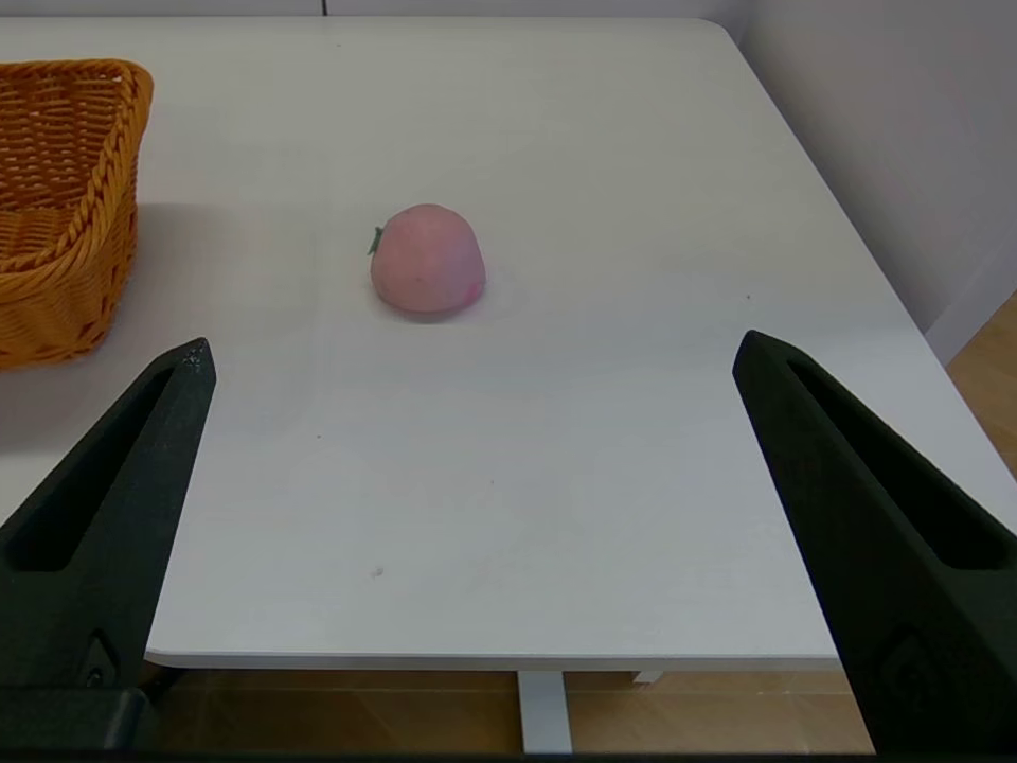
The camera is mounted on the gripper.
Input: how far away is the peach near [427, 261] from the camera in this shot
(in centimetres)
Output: About 38.7 centimetres
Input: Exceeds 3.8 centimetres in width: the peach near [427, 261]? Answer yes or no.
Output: Yes
